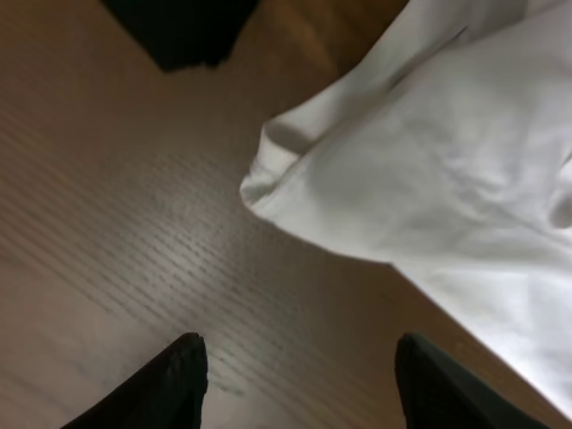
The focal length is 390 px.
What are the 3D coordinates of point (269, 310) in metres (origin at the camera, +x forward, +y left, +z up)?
(0.222, 0.009, -0.055)

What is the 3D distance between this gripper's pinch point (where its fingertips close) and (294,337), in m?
0.14

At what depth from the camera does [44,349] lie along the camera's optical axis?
0.23m

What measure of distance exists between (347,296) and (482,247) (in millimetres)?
80

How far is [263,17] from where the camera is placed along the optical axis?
7.32 inches

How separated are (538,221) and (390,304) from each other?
93 millimetres

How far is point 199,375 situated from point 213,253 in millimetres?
125

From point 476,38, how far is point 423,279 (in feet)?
0.42

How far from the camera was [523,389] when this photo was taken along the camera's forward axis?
0.754ft

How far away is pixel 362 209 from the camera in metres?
0.20

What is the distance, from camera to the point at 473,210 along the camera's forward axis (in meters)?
0.20

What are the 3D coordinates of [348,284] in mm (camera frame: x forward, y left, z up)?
(217, -35, -39)

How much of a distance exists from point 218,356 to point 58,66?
17.7cm

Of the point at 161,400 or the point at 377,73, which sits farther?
the point at 377,73

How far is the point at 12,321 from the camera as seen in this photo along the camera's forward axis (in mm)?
229

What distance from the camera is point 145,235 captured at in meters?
0.21

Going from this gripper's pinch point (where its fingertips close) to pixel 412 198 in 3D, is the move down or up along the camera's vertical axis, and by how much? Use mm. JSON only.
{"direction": "up", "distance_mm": 43}

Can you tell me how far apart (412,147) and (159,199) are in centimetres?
13.6

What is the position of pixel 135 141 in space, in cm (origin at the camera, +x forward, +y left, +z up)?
(20.2, 7.7, 3.8)

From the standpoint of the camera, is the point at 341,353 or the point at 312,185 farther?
the point at 341,353

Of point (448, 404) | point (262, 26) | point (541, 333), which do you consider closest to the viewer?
point (448, 404)

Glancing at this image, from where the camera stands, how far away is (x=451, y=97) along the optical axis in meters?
0.19

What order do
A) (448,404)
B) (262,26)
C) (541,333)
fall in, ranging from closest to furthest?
1. (448,404)
2. (262,26)
3. (541,333)

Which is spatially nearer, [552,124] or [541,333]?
[552,124]

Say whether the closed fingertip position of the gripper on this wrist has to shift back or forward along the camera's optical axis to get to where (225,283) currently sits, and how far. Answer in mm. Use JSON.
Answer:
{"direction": "forward", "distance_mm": 124}

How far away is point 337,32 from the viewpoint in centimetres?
18.6

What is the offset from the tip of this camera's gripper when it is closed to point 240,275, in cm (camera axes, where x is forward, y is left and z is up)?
(12.3, 2.9, 0.0)
